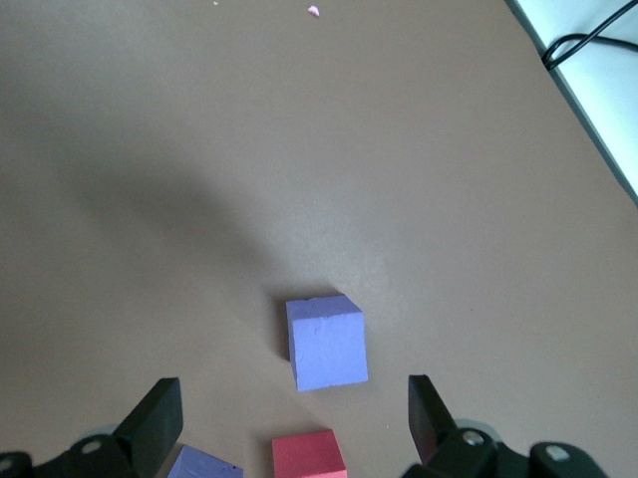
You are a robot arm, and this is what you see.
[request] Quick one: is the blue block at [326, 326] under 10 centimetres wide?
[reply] yes
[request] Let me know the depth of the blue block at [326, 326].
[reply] 30.9 centimetres
